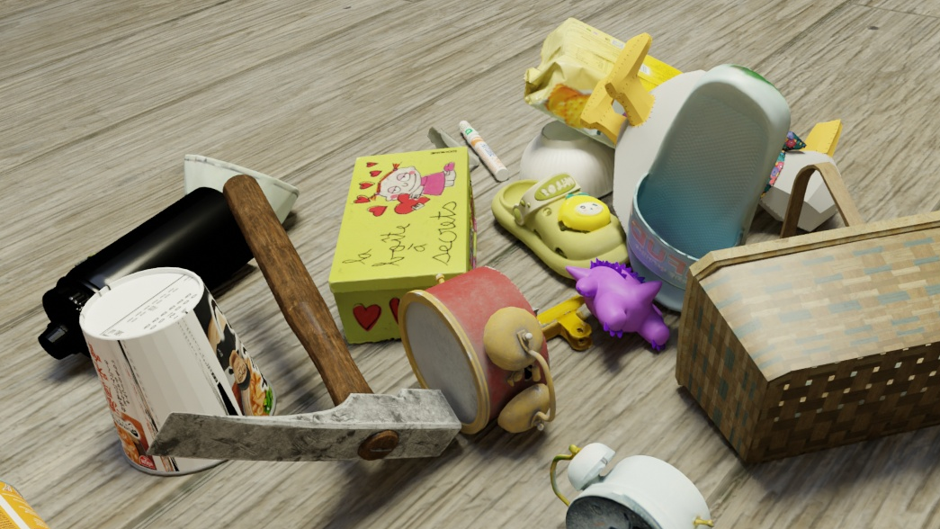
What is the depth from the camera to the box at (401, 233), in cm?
79.6
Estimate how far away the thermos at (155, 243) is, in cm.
76.4
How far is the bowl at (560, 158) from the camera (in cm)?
92.7
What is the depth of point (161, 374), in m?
0.58
